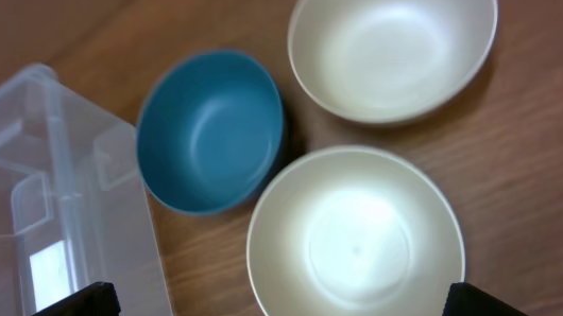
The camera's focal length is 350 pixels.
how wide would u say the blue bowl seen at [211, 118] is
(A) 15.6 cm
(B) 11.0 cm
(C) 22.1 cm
A
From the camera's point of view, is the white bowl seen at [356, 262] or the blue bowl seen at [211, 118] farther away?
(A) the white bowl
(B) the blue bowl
B
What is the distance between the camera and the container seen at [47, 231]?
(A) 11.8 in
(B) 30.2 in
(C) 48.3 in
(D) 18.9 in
D
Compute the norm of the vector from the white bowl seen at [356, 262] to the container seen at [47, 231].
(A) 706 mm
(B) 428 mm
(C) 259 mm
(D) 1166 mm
B
